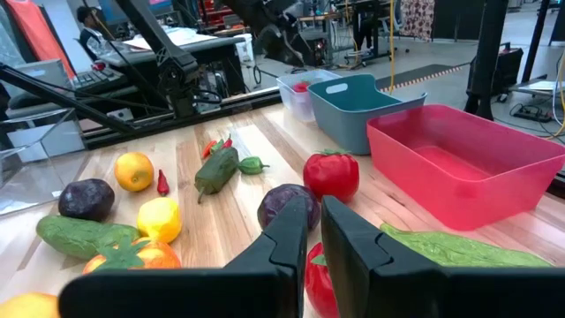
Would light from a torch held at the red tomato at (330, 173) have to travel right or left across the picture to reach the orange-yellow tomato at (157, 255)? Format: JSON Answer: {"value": "left"}
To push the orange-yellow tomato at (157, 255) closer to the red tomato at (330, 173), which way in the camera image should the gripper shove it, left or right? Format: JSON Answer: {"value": "right"}
